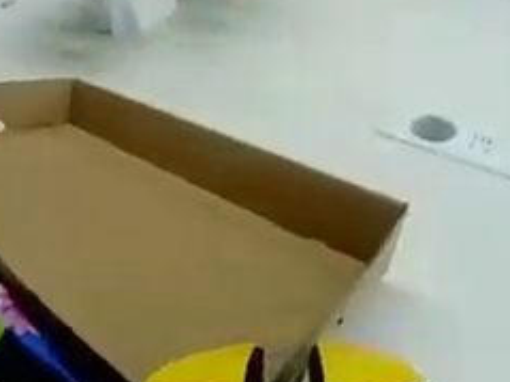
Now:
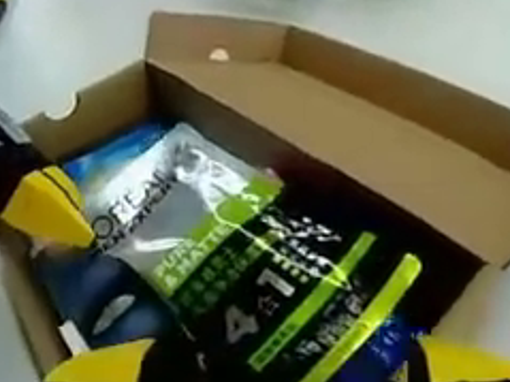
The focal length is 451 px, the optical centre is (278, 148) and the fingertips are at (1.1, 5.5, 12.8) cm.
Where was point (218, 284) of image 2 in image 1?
out of view
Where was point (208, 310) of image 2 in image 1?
out of view
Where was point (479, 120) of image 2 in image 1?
[272, 182]
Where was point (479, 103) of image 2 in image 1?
[272, 162]
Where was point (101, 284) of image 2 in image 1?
out of view
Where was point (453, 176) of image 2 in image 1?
[239, 254]
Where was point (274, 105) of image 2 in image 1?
[40, 188]
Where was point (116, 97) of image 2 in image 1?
out of view
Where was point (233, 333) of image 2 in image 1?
out of view
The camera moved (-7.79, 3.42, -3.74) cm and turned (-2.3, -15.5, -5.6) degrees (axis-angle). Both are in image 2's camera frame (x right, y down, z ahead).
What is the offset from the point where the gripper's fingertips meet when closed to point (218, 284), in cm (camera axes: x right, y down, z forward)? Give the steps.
In image 1: out of view, so can't triangulate
Estimated depth: about 17.9 cm
Right of the camera: about -2.5 cm
Down from the camera: about 5.6 cm
From the fingertips = (right, down, depth) - fingertips = (-2.5, 5.6, 17.9) - (1.1, 5.5, 12.8) = (-3.6, 0.1, 5.1) cm
Between the fingers? no
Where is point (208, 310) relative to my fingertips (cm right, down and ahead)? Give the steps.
In image 1: out of view, so can't triangulate
Estimated depth: about 17.1 cm
Right of the camera: about -2.8 cm
Down from the camera: about 6.5 cm
From the fingertips = (right, down, depth) - fingertips = (-2.8, 6.5, 17.1) - (1.1, 5.5, 12.8) = (-3.9, 1.0, 4.3) cm
Between the fingers? no
